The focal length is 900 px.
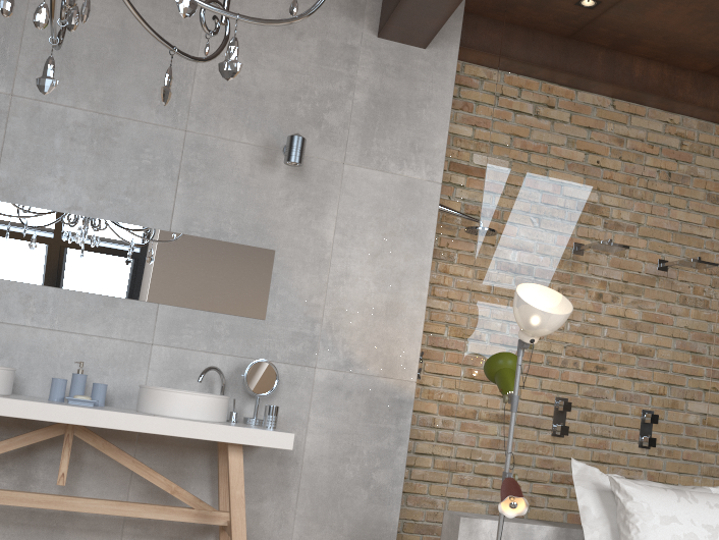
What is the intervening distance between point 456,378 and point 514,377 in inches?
52.5

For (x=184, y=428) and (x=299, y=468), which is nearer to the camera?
(x=184, y=428)

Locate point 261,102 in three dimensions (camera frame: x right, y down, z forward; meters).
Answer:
(-0.53, -0.90, 4.90)

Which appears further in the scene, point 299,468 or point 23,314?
point 299,468

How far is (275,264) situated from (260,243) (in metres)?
0.14

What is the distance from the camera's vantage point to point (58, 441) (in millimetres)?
4438

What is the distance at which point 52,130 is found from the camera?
4.59 metres

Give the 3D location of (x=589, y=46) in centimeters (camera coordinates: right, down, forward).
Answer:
(119, -116, 476)

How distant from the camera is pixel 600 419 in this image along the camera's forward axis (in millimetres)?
4555

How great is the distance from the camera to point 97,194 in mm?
4616

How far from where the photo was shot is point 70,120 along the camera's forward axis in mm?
4621

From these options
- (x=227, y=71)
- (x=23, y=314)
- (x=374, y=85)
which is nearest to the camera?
(x=227, y=71)

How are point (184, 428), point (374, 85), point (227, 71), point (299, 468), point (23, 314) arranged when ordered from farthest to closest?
point (374, 85)
point (299, 468)
point (23, 314)
point (184, 428)
point (227, 71)

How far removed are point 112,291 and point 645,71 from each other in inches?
118

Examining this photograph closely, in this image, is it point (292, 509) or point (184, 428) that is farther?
point (292, 509)

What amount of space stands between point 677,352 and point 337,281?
1835mm

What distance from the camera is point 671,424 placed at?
15.3 feet

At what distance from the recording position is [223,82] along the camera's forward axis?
486cm

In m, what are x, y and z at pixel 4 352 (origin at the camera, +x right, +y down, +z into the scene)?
(-1.74, 0.40, 4.41)

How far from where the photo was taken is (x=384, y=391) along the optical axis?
4918mm

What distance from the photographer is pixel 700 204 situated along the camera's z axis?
191 inches

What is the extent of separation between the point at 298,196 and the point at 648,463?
7.56 feet

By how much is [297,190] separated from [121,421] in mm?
1606
